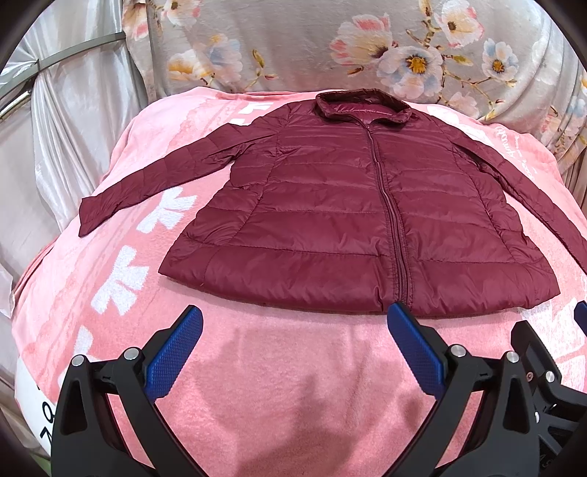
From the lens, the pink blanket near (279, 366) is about 6.9 inches away.
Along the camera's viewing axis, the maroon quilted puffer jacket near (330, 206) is 10.7 inches out.
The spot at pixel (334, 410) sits 5.7 inches from the camera.
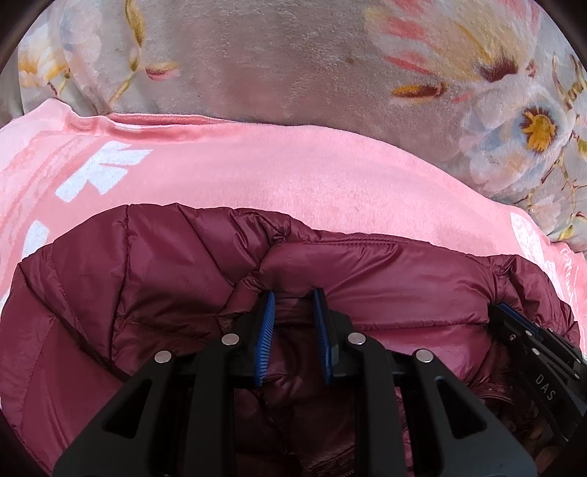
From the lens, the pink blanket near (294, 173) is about 6.3 inches away.
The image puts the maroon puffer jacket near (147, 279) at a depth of 3.6 inches.
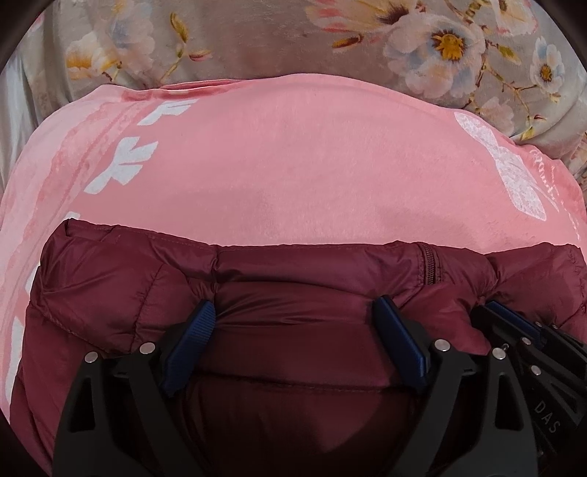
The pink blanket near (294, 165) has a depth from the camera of 8.0 inches.
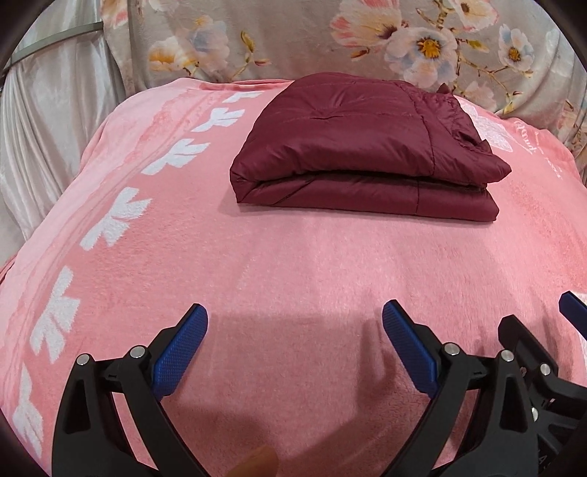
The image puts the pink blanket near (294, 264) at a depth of 5.8 inches.
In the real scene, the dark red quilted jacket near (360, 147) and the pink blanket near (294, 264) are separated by 3.6 inches, point to point.
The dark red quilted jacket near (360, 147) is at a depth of 5.6 inches.
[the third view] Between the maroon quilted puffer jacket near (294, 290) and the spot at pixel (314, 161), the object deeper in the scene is the spot at pixel (314, 161).
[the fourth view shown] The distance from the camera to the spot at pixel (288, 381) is 3.9 inches.
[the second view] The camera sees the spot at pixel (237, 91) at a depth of 7.2 inches.
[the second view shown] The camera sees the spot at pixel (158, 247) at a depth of 3.9 inches.
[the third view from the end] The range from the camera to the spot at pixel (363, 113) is 7.4 inches.
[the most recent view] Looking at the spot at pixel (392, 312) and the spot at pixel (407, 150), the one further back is the spot at pixel (407, 150).
